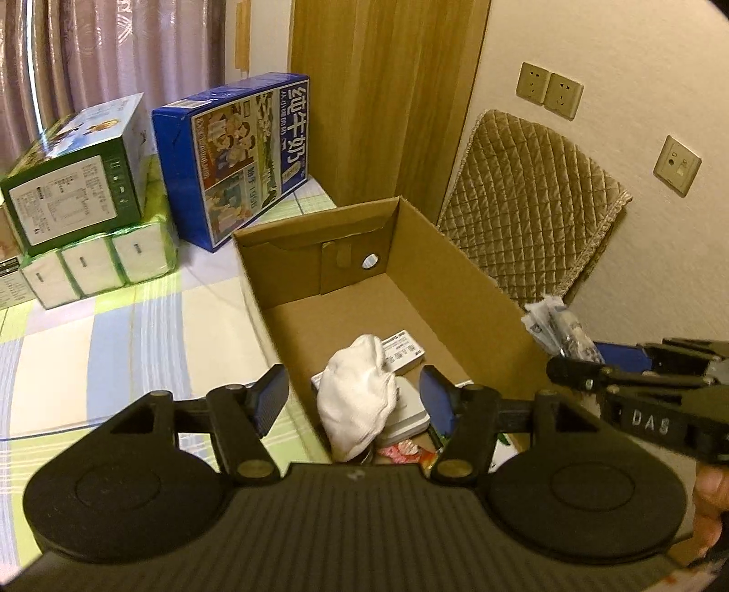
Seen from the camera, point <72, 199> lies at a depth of 12.0 inches.
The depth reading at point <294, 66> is 21.0 inches.
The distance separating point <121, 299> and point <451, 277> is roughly 17.6 inches.
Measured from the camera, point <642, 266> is 20.2 inches away.
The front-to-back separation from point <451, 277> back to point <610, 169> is 5.9 inches.
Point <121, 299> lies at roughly 16.0 inches from the camera.
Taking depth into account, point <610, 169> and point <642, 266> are 8.2 inches apart.
